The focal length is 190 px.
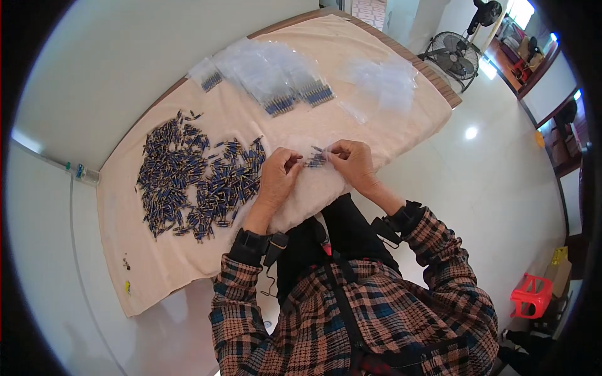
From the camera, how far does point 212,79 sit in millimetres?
495

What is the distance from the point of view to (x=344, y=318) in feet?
0.699

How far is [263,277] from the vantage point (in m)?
1.409

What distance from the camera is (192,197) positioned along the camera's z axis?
16.72 inches

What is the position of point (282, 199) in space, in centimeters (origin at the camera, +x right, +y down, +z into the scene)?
(-3.5, 1.5, 35.6)

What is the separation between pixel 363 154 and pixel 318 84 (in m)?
0.236

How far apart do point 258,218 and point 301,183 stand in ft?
0.381

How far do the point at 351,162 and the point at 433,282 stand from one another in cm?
26.8

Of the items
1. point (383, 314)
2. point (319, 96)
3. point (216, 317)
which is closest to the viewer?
point (383, 314)

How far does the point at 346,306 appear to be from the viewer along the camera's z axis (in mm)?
234

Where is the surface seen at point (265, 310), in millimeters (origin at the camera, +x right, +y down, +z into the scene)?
(-244, 808, 1117)

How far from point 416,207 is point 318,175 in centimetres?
20.4

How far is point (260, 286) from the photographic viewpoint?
1338 mm

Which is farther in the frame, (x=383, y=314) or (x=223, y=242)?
(x=223, y=242)

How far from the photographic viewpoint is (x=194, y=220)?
40.8 centimetres

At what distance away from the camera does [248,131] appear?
44.0cm

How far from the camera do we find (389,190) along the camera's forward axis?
3.689 feet

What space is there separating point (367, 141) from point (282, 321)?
417 mm

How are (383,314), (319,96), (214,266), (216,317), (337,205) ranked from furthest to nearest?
(337,205)
(319,96)
(214,266)
(216,317)
(383,314)

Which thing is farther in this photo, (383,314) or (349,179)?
(349,179)

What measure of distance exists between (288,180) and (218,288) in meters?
0.244

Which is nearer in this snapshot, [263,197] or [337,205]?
[263,197]

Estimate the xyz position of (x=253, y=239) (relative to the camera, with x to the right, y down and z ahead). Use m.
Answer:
(-0.087, 0.087, 0.337)
